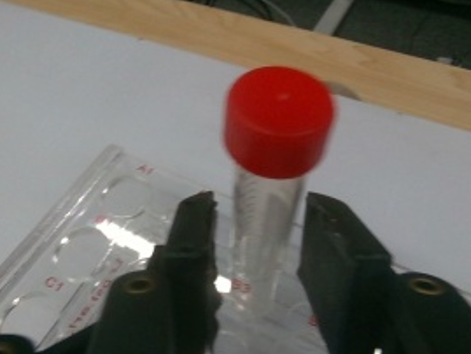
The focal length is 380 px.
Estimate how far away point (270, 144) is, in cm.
6.7
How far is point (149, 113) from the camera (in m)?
0.25
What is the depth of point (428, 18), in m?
1.41
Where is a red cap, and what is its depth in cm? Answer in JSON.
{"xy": [281, 104], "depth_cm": 6.9}
